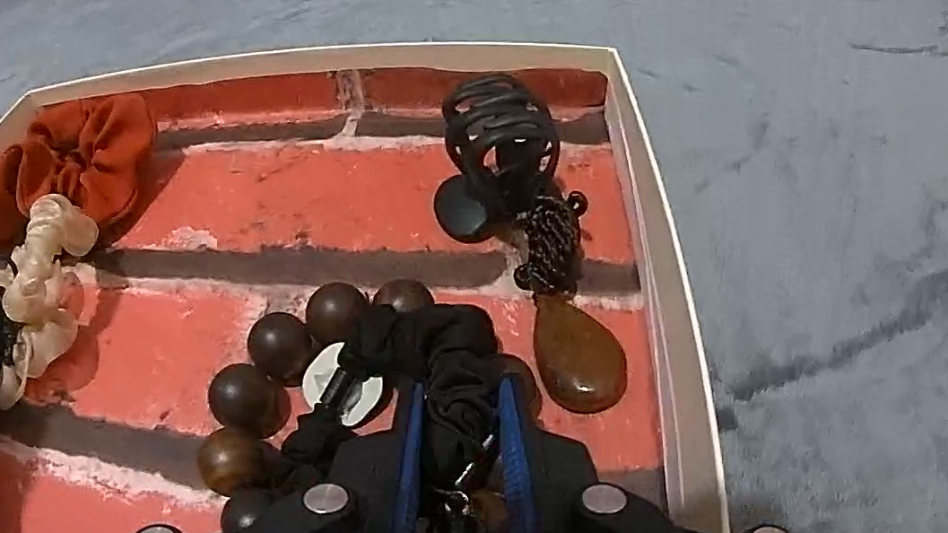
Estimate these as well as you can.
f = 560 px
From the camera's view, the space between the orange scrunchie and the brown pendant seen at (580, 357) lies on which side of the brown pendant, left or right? left
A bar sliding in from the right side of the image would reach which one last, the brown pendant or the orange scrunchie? the orange scrunchie
